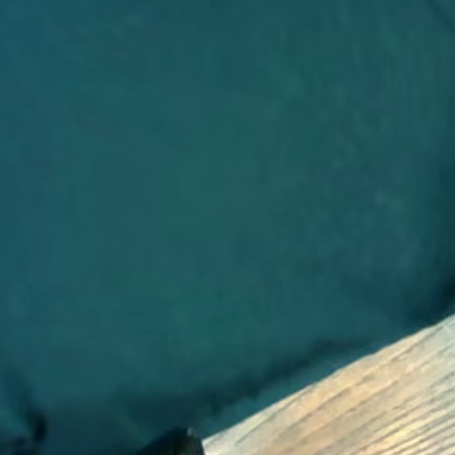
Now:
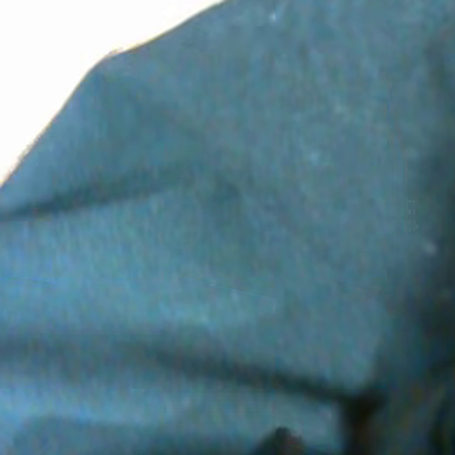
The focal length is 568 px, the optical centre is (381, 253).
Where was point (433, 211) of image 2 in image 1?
out of view
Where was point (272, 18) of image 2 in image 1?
out of view
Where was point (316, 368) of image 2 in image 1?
out of view
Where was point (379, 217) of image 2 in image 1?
out of view
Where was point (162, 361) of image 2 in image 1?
out of view
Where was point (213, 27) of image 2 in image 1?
out of view
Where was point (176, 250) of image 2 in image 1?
out of view
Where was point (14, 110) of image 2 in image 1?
out of view
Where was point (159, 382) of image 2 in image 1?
out of view
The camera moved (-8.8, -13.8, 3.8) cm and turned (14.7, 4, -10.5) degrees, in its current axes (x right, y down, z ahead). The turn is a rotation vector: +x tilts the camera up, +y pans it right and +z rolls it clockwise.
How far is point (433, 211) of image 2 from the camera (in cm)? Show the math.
In image 1: out of view, so can't triangulate
Depth ~ 11.8 cm
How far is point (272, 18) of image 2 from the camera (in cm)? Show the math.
In image 1: out of view, so can't triangulate
Depth ~ 12.2 cm
